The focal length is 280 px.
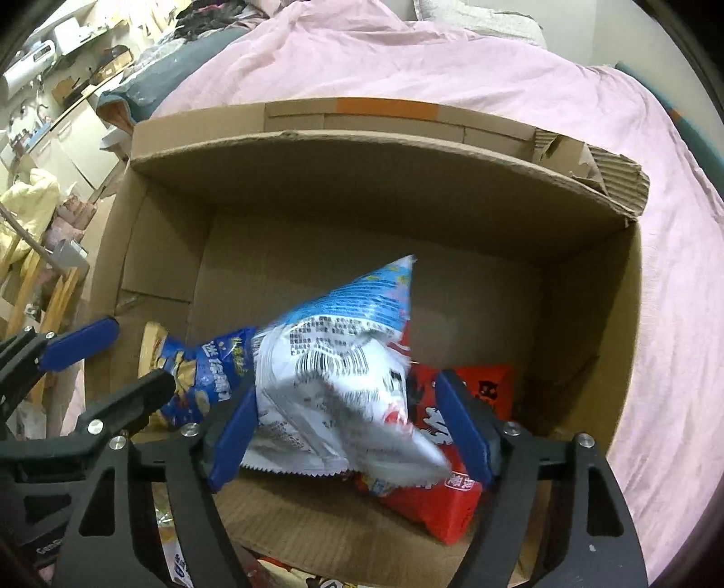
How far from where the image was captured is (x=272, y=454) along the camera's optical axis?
0.115 metres

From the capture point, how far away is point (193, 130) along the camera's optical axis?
166 millimetres

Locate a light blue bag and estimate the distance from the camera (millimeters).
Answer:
(334, 362), 100 millimeters

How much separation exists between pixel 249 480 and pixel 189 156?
0.189 m

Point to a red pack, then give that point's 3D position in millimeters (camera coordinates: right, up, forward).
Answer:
(453, 497), at (52, -99, 109)

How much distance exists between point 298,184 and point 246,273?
0.310ft

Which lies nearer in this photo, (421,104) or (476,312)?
(476,312)

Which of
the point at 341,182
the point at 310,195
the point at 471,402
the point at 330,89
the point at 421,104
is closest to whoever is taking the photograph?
the point at 471,402

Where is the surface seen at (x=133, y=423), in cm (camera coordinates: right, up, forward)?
(-8.3, -4.7, 7.5)

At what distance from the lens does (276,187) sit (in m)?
0.143

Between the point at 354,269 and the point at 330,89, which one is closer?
the point at 354,269

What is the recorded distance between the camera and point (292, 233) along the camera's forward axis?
0.200m

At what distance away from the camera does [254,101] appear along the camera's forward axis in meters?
0.352

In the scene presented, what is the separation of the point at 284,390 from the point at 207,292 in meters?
0.148

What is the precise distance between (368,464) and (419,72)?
66.8 centimetres

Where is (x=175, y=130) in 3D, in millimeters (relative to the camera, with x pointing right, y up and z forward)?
(-131, 128, 149)

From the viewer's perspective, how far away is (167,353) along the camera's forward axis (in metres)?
0.162

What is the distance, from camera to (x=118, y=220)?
0.126 m

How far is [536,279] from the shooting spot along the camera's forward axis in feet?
0.530
